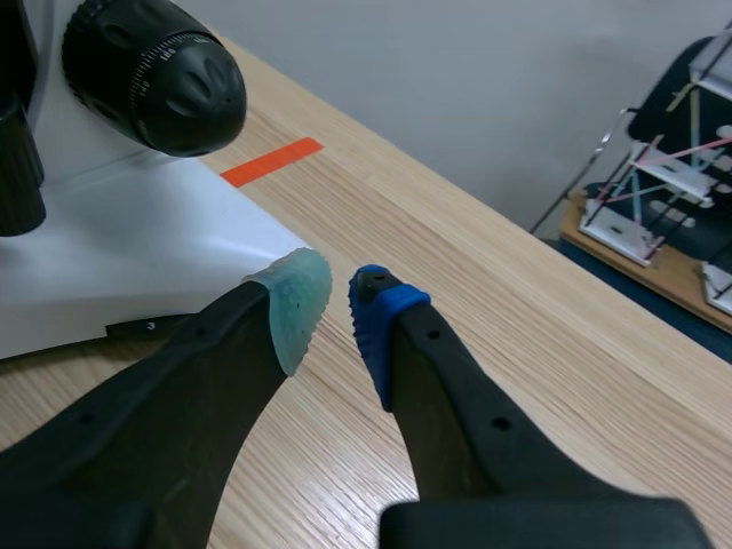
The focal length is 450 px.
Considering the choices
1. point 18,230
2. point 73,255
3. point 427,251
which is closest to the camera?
point 18,230

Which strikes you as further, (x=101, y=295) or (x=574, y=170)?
(x=574, y=170)

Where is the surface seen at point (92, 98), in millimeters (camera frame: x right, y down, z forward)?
(-110, -68, 173)

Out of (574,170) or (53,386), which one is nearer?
(53,386)

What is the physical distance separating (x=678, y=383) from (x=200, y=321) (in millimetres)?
361

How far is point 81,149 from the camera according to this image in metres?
0.200

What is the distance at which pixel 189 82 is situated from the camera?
164 mm

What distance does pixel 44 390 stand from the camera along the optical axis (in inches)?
8.27

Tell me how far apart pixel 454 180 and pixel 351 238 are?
3.538ft

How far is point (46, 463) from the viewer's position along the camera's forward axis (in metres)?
0.056

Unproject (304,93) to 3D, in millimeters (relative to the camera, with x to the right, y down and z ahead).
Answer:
(-74, -193, 481)

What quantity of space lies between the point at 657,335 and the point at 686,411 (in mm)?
66

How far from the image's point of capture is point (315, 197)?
363mm

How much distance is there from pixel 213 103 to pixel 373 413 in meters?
0.174

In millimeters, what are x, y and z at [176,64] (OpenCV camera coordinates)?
(-72, -76, 163)

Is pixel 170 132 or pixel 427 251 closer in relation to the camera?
pixel 170 132

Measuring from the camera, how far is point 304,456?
0.223 metres

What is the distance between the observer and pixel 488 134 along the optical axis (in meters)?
1.235

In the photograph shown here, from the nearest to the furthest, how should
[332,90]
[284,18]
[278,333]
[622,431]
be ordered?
[278,333]
[622,431]
[284,18]
[332,90]

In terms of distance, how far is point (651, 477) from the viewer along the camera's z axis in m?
0.267

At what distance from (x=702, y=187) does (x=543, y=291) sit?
69.8 centimetres

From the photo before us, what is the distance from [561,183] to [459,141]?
0.316m

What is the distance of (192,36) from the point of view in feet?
0.556
